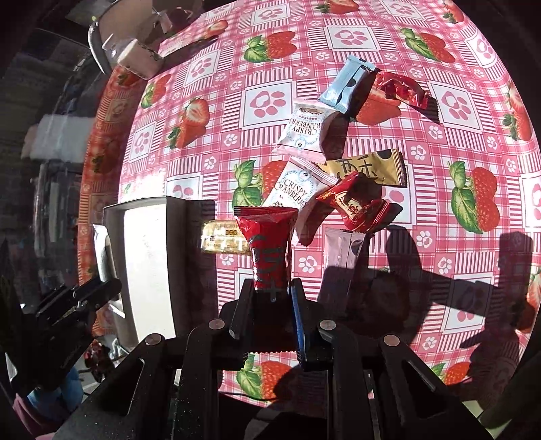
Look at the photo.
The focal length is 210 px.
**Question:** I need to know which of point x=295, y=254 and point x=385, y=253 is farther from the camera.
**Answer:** point x=295, y=254

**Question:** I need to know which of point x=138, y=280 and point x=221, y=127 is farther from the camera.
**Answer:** point x=138, y=280

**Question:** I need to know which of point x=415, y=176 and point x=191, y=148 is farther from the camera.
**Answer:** point x=191, y=148

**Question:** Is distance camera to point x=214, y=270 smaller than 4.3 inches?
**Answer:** no

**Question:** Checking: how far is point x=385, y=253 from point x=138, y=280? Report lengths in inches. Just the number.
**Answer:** 14.7

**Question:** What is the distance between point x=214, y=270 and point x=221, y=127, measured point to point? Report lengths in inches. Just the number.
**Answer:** 7.5

